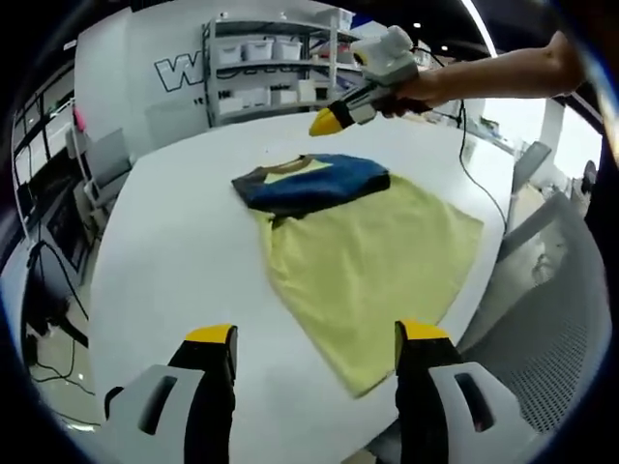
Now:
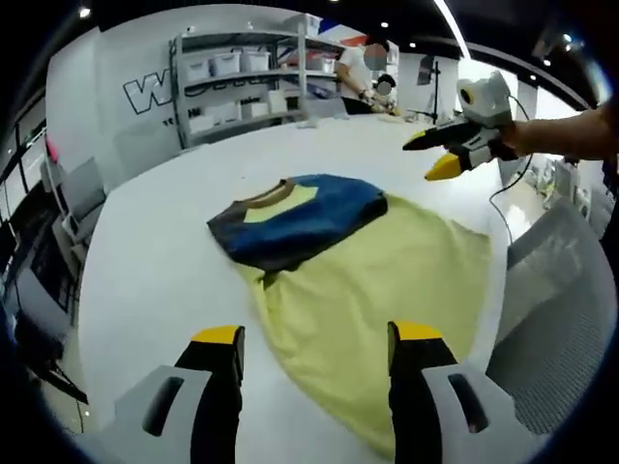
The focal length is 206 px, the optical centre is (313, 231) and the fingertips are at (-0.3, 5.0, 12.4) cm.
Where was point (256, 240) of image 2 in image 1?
[271, 193]
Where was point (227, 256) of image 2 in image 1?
[245, 204]
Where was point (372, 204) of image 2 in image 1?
[376, 178]
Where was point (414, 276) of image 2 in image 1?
[404, 239]
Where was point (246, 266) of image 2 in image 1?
[259, 211]
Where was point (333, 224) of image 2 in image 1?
[339, 188]
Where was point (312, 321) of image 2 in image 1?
[309, 256]
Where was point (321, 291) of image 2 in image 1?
[320, 235]
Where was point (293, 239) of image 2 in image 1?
[303, 195]
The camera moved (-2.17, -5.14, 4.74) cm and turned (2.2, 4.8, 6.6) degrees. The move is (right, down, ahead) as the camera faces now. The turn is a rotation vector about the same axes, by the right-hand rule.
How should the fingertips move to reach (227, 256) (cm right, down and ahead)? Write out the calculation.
In image 1: (245, 204)
Lens distortion: too large to triangulate
Depth by eye ≈ 27.7 cm
Right of the camera ≈ -12.3 cm
Down from the camera ≈ 3.6 cm
Offset = (right, down, depth) − fingertips = (-12.3, 3.6, 27.7) − (-0.3, 5.0, 12.4) = (-12.0, -1.4, 15.3) cm
Would closing now pinch that exact spot? no
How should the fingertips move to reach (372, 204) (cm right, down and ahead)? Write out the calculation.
In image 1: (376, 178)
Lens distortion: too large to triangulate
Depth by eye ≈ 33.7 cm
Right of the camera ≈ 10.1 cm
Down from the camera ≈ -4.7 cm
Offset = (right, down, depth) − fingertips = (10.1, -4.7, 33.7) − (-0.3, 5.0, 12.4) = (10.4, -9.7, 21.3) cm
Would closing now pinch that exact spot? no
